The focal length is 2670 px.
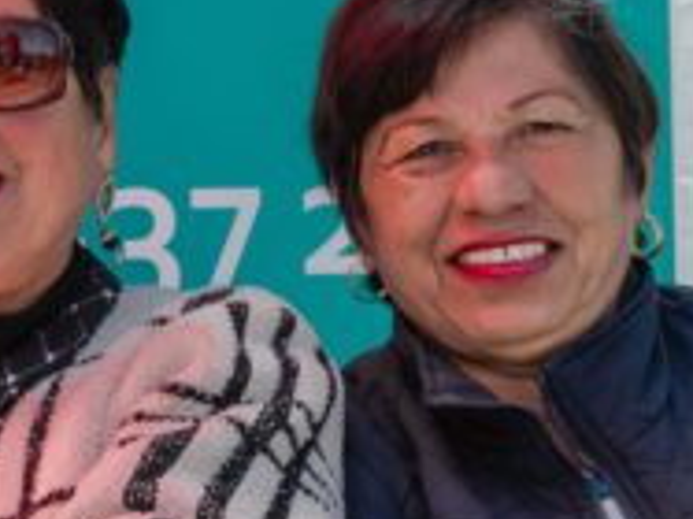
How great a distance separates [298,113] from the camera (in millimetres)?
3211

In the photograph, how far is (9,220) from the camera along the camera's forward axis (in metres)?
2.24

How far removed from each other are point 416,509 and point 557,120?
0.38 metres

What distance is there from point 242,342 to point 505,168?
1.14 ft

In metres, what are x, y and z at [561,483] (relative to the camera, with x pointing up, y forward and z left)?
(-0.19, 2.34, -0.18)

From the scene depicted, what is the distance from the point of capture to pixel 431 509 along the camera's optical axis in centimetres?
234

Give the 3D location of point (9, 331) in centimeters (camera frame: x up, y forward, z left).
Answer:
(-6, 228, 29)

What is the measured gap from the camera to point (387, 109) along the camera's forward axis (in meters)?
2.46

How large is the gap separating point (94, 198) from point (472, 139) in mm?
352

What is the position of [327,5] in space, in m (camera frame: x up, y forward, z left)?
(0.30, 3.19, 0.02)

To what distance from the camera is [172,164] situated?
318 cm

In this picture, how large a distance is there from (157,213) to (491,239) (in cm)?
83

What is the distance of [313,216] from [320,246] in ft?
0.13

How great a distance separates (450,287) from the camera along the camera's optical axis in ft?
8.05

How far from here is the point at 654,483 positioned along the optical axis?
232 cm

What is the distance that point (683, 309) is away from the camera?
2506 mm

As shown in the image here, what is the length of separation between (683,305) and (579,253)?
5.1 inches

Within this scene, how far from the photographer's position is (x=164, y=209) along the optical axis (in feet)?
10.4
